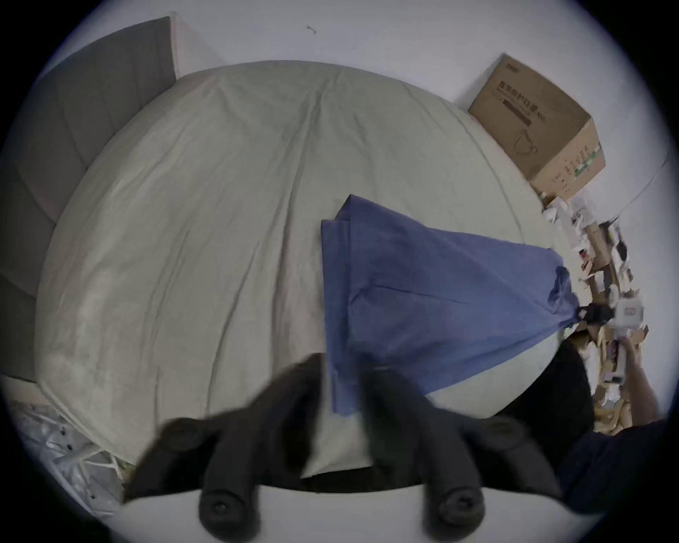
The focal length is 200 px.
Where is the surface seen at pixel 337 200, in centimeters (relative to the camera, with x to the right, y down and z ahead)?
(-0.2, -8.7, 23.4)

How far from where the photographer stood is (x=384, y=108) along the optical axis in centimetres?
39.7

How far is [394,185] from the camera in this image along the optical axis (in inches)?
10.63

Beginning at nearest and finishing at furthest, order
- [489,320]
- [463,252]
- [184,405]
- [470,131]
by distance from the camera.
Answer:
[184,405] → [489,320] → [463,252] → [470,131]

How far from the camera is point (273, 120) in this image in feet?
0.928

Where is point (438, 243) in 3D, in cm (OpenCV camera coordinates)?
(12.3, -3.6, 23.1)

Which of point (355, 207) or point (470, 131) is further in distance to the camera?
point (470, 131)

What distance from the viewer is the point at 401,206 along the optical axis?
0.839ft

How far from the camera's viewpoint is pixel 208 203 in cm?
19.6

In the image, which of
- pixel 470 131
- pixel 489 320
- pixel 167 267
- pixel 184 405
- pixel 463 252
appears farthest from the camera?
pixel 470 131

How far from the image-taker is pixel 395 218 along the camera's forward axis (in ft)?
0.743

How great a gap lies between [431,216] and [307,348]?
239mm

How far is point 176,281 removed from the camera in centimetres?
15.8

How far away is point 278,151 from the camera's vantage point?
0.817 ft

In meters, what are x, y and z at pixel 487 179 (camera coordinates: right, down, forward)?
(0.370, -0.233, 0.383)

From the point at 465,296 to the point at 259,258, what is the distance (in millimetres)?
232

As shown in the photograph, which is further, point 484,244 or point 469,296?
point 484,244

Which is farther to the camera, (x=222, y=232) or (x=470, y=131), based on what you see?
(x=470, y=131)

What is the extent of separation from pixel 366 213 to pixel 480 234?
0.714 feet

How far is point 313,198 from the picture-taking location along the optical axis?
22.7 cm

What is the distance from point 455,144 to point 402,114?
0.537ft

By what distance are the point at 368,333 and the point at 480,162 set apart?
1.877ft

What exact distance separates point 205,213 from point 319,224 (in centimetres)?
13.3
